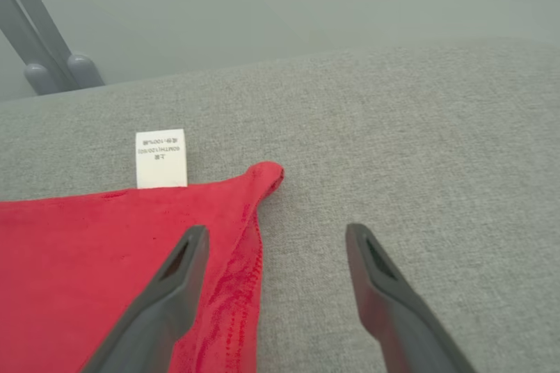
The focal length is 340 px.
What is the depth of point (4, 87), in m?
0.559
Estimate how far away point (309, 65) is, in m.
0.262
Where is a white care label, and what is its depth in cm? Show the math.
Position in the image: (161, 149)
Edges: (159, 130), (162, 186)
Apparent size = √((162 − 159)² + (186 − 130)²) = 56 px
True size ≈ 3.0 cm
Depth = focal length × true size ÷ apparent size = 340 × 3.0 ÷ 56 = 18.2 cm
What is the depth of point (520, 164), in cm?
19.1
